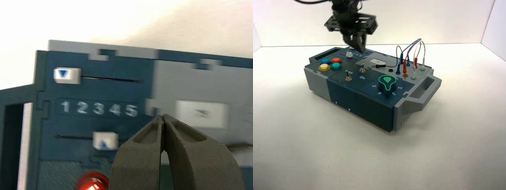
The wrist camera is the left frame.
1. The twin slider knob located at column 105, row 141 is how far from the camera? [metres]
I'd say 0.156 m.
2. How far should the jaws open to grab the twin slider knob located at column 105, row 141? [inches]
It measures about 0.9 in.
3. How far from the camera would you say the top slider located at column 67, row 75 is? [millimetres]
153 mm, roughly.
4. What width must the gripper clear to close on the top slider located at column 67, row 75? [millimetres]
Something like 14 mm.
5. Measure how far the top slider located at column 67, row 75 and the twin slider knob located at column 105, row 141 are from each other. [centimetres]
Just about 6.5 cm.
